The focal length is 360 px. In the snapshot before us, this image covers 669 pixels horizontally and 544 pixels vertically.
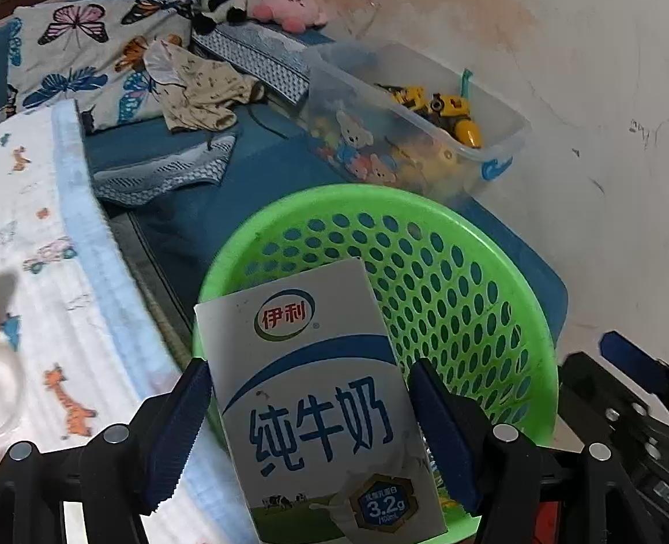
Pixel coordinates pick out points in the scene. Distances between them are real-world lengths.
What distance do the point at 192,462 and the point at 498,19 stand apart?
2.869ft

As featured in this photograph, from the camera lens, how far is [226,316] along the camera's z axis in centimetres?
12.0

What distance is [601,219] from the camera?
619mm

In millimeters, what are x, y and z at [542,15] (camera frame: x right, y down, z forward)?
(438, -516, 487)

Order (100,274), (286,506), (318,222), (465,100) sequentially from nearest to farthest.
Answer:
(286,506)
(100,274)
(318,222)
(465,100)

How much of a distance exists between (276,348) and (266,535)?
6.4 centimetres

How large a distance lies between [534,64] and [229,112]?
0.722 m

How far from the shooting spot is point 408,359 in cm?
41.1

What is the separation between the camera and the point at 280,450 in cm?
10.1

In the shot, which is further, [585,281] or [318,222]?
[585,281]

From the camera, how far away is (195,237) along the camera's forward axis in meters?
0.604

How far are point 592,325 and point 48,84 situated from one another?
156.9cm

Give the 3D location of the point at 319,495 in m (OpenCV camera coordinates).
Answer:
(-0.003, 0.069, 0.095)

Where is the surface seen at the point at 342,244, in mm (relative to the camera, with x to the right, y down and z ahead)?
(7, -24, 322)

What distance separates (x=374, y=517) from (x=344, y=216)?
238 millimetres

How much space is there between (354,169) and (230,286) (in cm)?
56.8

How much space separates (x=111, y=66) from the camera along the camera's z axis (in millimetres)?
719

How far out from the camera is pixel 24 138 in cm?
27.1

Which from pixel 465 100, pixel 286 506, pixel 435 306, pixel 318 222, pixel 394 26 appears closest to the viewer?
pixel 286 506

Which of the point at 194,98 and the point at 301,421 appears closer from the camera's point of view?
the point at 301,421

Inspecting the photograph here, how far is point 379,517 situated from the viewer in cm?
9.1

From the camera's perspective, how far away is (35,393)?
150mm

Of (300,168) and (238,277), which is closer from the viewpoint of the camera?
(238,277)
